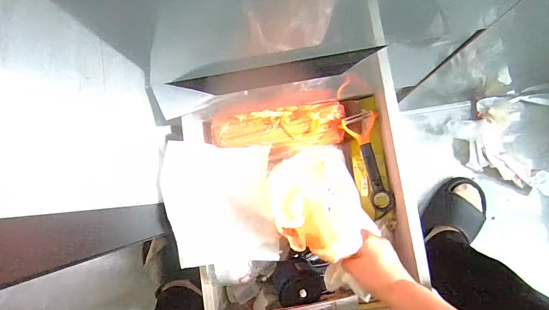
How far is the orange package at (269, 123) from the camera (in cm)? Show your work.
Edge pixels: (210, 127), (344, 117)
True span ≈ 26.2 cm
Span in pixels = √((344 − 210)² + (127 − 117)²) = 134 px
Focal length ≈ 330 px
Distance from the camera = focal length × true span ÷ span in pixels = 330 × 26.2 ÷ 134 = 64.5 cm
